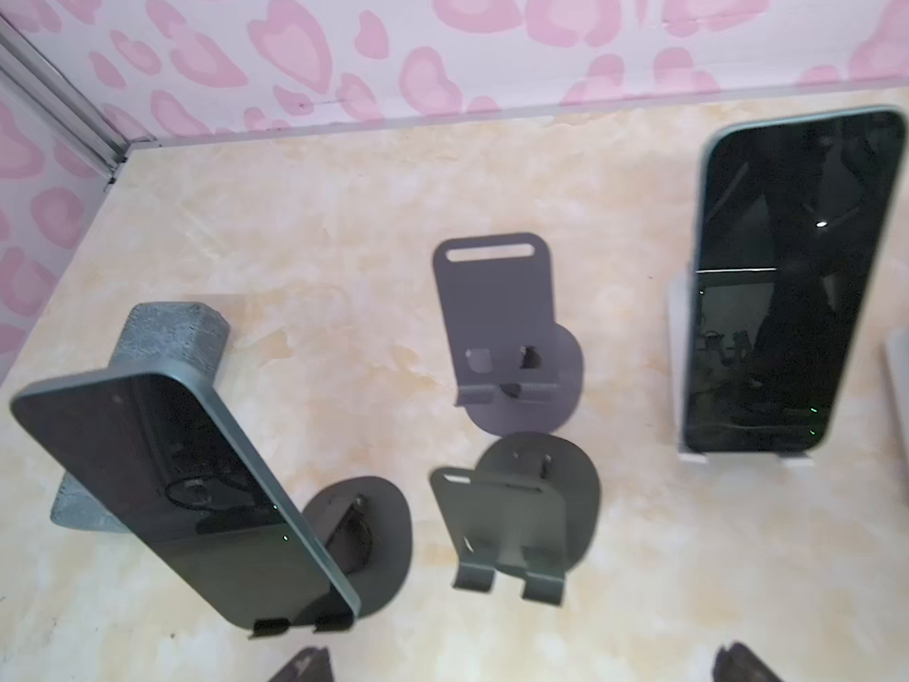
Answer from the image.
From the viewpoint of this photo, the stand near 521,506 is 0.196 m away.
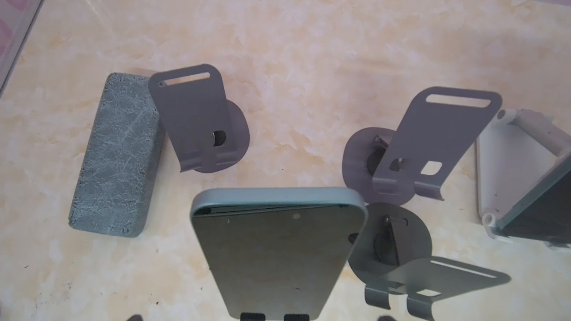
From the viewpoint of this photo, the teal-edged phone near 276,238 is 0.104 m away.
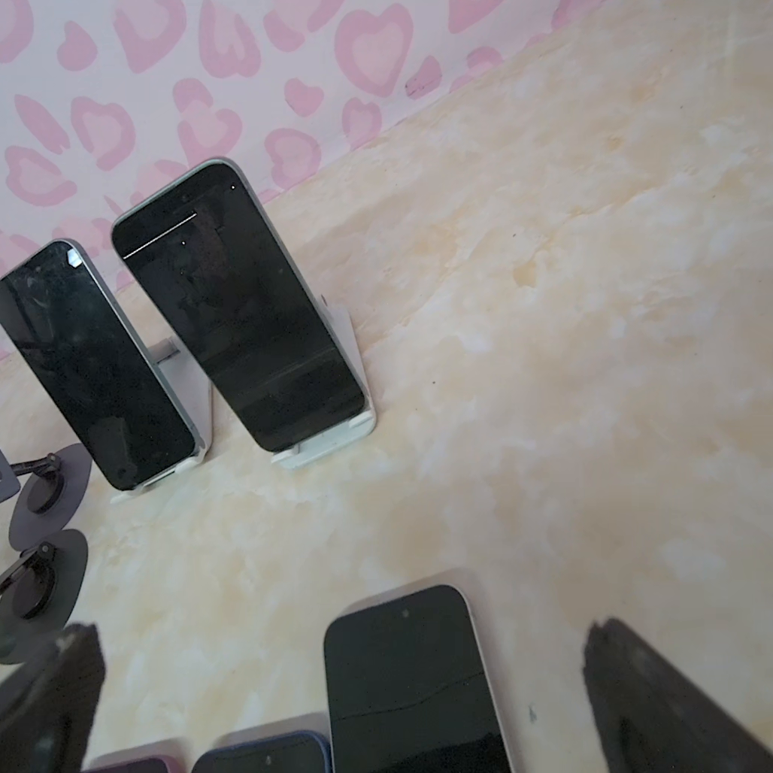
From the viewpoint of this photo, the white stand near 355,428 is 0.291 m away.
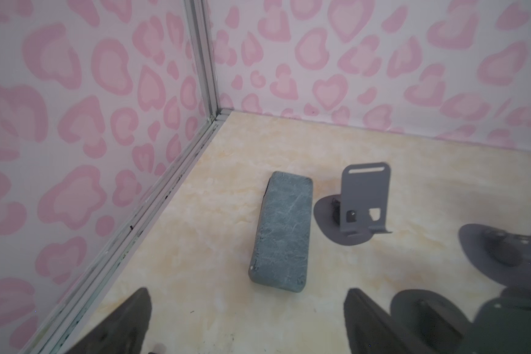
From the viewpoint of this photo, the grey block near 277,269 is 0.237 m away.
